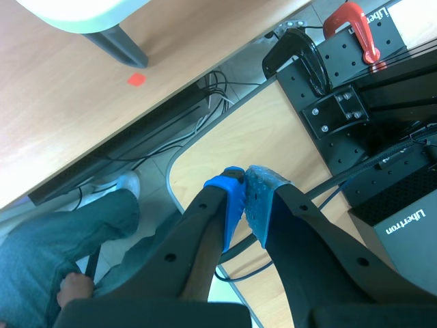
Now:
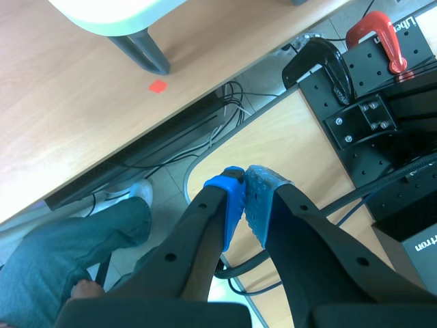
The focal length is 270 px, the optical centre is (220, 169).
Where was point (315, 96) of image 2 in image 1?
[292, 87]
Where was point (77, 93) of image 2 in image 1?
[54, 87]
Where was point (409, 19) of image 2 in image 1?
[382, 10]
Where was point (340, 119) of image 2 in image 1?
[316, 110]
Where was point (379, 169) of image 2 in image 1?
[354, 157]
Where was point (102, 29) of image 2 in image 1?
[72, 27]
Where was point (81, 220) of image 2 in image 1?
[68, 214]
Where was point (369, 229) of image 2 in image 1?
[345, 215]
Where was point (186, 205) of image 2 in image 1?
[170, 196]
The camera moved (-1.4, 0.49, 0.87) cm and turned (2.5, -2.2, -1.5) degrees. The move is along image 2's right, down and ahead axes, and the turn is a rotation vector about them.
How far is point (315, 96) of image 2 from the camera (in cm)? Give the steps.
Match in image 1: (292, 87)
Lens distortion: small
Corrected for the turn = (292, 87) rotated by (-2.5, 2.2, 1.5) degrees = (304, 101)
Parallax in x = 304 - 315 = -11 px
Pixels from centre = 304 - 220 = 84 px
Depth = (focal length * move right - pixels from centre * move ahead) / parallax = (270 * (-1.4) - 84 * 0.87) / (-11) = (-378 - 73.08) / (-11) = -451.08 / (-11) = 41.0 cm
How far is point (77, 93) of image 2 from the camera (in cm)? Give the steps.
Match in image 1: (54, 87)
Lens distortion: small
Corrected for the turn = (54, 87) rotated by (-2.5, 2.2, 1.5) degrees = (72, 97)
Parallax in x = 72 - 77 = -5 px, too small to triangulate
Depth by eye ~ 43.9 cm
